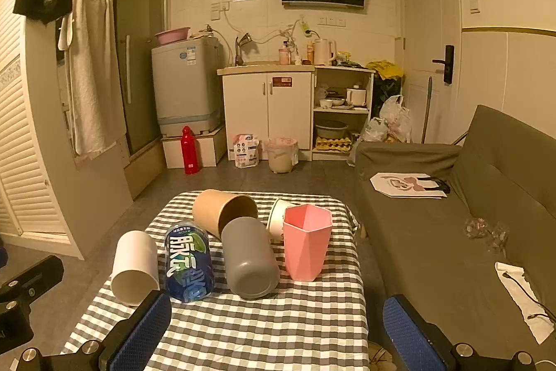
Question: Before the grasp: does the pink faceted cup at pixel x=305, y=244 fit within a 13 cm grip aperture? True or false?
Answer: true

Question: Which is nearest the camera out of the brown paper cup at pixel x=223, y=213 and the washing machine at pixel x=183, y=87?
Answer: brown paper cup

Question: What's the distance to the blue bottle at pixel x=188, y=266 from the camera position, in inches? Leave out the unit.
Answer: 11.4

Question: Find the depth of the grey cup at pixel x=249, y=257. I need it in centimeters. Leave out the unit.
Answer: 30.9

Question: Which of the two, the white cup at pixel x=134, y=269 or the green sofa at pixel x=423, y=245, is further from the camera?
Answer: green sofa

